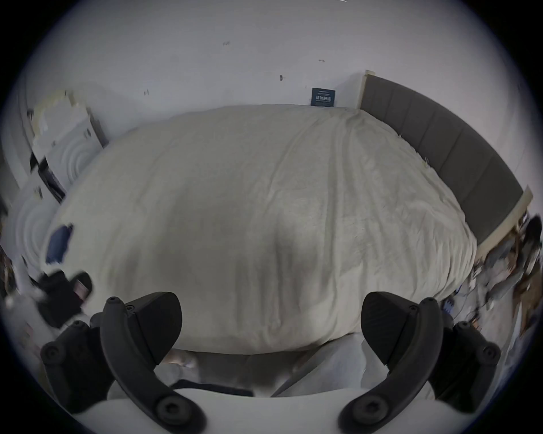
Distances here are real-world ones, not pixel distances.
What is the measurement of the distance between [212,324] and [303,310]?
0.151 m

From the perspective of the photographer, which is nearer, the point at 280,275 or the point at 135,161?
the point at 280,275

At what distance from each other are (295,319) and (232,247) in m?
0.171

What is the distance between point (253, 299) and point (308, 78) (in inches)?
49.61

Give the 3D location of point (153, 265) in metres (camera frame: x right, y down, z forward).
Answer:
(-0.243, 0.099, 0.266)

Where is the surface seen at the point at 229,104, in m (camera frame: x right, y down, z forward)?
(-0.291, -0.790, 0.941)

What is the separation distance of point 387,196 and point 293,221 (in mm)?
284

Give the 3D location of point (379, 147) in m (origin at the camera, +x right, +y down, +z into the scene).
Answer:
(0.423, -0.272, 0.510)

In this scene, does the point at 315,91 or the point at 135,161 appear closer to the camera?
the point at 135,161

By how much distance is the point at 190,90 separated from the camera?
801 mm

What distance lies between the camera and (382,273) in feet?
0.848

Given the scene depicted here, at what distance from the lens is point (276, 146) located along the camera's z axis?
49.7 cm

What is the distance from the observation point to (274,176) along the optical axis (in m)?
0.411

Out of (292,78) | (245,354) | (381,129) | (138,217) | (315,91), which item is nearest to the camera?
(245,354)

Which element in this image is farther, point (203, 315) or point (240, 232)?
point (240, 232)

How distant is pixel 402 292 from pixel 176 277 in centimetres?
44.4

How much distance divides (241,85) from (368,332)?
4.094 ft

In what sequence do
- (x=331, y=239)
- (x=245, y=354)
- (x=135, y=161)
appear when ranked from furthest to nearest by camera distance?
(x=135, y=161), (x=331, y=239), (x=245, y=354)

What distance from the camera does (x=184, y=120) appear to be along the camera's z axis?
2.501 feet

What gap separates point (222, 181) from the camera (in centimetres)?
40.1

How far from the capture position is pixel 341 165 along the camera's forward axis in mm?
440

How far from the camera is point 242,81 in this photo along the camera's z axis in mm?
820

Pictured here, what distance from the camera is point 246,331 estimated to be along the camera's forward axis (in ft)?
0.704
